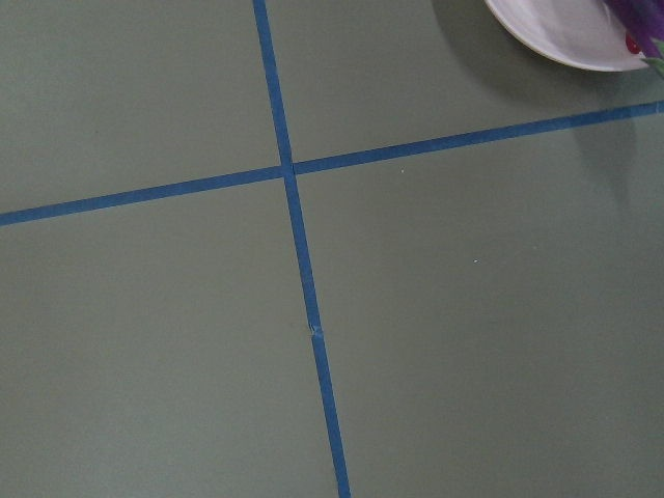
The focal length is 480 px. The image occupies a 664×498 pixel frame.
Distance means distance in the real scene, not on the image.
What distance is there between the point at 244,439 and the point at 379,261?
18.8 cm

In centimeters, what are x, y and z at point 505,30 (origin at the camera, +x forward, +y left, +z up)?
(39.5, -14.2, 18.1)

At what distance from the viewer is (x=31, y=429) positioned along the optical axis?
0.407 m

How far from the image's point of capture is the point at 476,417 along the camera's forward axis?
406 mm

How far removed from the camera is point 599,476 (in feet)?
1.335

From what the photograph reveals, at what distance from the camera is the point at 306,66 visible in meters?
0.396

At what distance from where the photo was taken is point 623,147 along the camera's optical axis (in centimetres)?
39.8

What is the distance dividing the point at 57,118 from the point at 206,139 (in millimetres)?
125

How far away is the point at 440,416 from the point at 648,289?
0.204 m

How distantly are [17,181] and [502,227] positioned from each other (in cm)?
40.5

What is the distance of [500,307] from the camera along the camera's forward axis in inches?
15.85

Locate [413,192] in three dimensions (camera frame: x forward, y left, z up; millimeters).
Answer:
(400, -67, 49)

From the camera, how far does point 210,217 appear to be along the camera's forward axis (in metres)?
0.401

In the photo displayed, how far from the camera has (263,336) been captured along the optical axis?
0.404 metres

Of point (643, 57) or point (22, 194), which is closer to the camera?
point (643, 57)

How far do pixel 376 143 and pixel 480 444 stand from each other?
10.52 inches

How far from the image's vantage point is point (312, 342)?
0.404m

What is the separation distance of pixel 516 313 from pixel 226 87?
30.4 cm

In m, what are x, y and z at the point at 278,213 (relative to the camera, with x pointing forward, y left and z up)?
(0.401, 0.045, 0.032)
